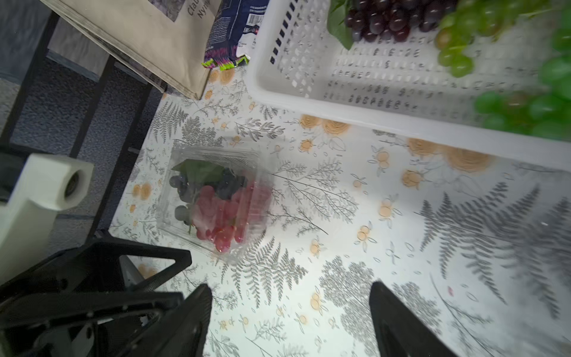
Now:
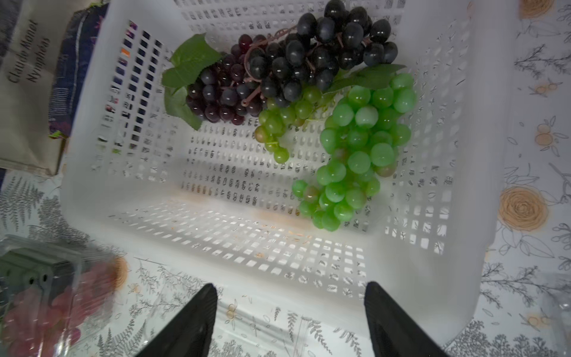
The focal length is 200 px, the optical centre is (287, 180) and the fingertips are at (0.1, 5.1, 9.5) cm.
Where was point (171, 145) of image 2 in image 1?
[319, 64]
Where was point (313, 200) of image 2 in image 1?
[518, 109]
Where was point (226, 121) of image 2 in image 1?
[383, 39]
